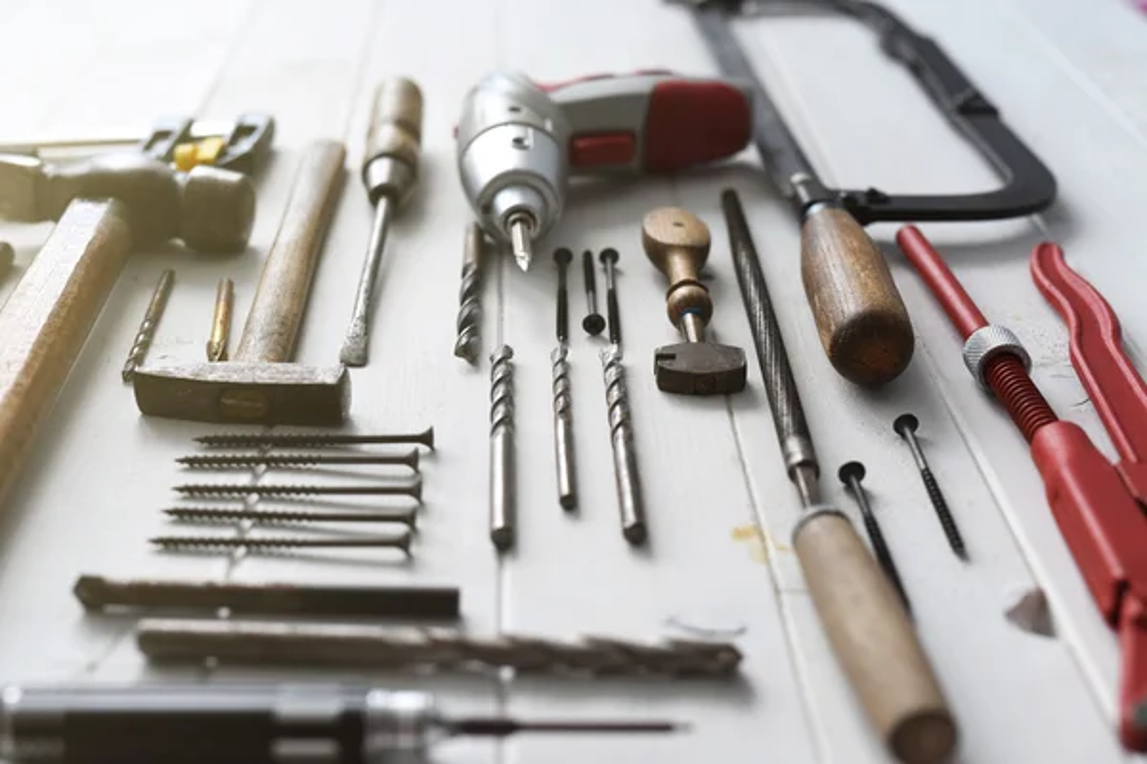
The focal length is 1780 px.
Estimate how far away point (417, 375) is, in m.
0.766
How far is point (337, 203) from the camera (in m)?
0.900
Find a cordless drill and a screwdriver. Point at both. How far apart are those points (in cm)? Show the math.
Cordless drill: pixel (584, 142), depth: about 90.3 cm
Screwdriver: pixel (385, 195), depth: about 88.3 cm
Difference across the image: about 10.3 cm
Depth difference = 90.3 - 88.3 = 2.0 cm
Straight-line distance = sqrt(difference across the image^2 + depth difference^2) = sqrt(10.3^2 + 2.0^2) = 10.5 cm
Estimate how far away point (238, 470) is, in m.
0.711
